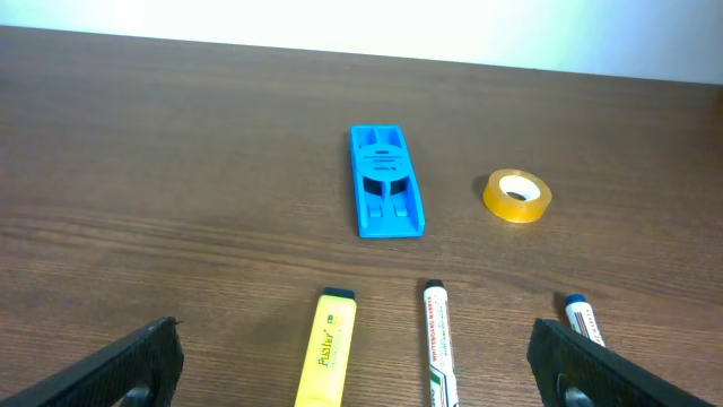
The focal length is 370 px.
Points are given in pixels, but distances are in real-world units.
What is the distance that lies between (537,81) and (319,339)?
0.510 meters

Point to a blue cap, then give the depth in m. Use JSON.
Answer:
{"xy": [576, 300], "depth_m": 0.256}

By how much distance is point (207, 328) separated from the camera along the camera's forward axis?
24.2 centimetres

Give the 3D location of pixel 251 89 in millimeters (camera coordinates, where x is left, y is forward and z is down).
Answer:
(141, 481, -148)

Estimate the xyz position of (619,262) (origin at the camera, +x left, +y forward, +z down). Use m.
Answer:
(-0.217, 0.301, 0.050)

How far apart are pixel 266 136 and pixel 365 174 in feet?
0.476

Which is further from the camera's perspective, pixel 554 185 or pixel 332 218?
pixel 554 185

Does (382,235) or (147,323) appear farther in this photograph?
(382,235)

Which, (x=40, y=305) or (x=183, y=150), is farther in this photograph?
(x=183, y=150)

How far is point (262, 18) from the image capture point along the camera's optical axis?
1.839ft

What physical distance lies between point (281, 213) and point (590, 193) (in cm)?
30.2

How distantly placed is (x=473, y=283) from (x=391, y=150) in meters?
0.142

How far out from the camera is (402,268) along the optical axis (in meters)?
0.286

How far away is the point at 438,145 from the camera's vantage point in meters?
0.411

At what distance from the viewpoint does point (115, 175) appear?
1.136 feet

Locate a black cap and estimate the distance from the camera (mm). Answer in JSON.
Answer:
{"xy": [434, 284], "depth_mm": 261}

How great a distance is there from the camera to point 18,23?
58.8cm

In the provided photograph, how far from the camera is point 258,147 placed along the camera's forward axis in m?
0.390

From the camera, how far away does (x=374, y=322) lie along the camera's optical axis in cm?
25.1

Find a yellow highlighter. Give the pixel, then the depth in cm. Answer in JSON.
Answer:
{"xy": [328, 355], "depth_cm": 22.0}
